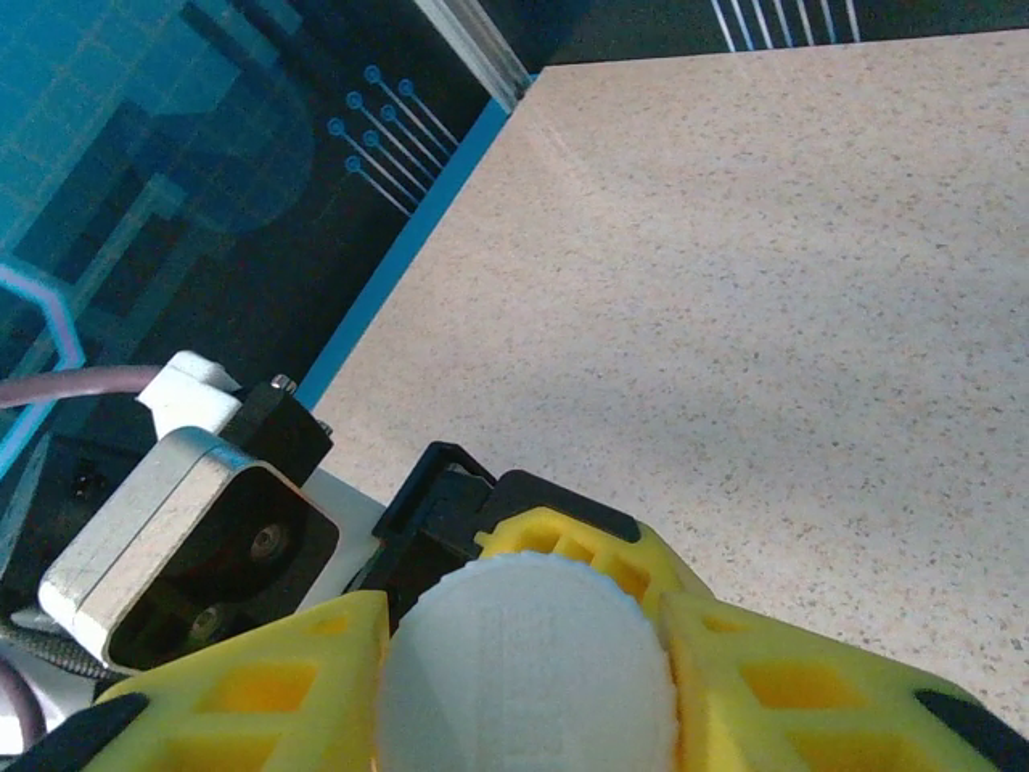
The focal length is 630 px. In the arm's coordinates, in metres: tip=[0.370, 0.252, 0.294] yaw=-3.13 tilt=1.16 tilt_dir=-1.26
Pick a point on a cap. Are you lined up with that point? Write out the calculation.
Cap: at (529, 668)
Going straight down, the gripper lands at: (526, 626)
Offset right in the picture ≈ 0.010 m
Offset up in the picture ≈ -0.009 m
Picture right, in the arm's axes = (cos(yaw), sin(yaw)) = (cos(-3.13), sin(-3.13)) = (-1.000, -0.012)
Picture up, in the arm's axes = (-sin(yaw), cos(yaw)) = (0.012, -1.000)
Move = offset right × picture right + offset up × picture up = 0.010 × (-1.000, -0.012) + (-0.009) × (0.012, -1.000) = (-0.010, 0.009) m
Target = tip + move = (0.370, 0.252) + (-0.010, 0.009) = (0.360, 0.261) m
Length of the move = √((-0.010)² + 0.009²) = 0.013 m
Lined up (within 0.02 m)? 0.013 < 0.02, so yes
